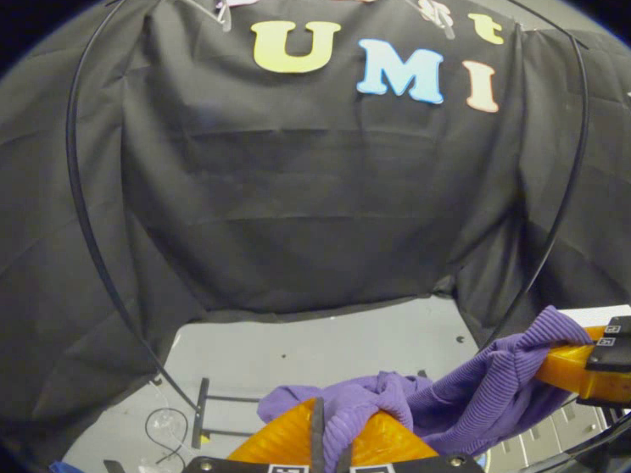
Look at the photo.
In this image, the depth of the point at (287, 197) is roughly 91.0 centimetres.
The vector from the point at (450, 260) to the point at (332, 155) has a length of 73.4 centimetres.
The point at (312, 311) lies at a distance from the point at (287, 197) of about 64.2 centimetres.
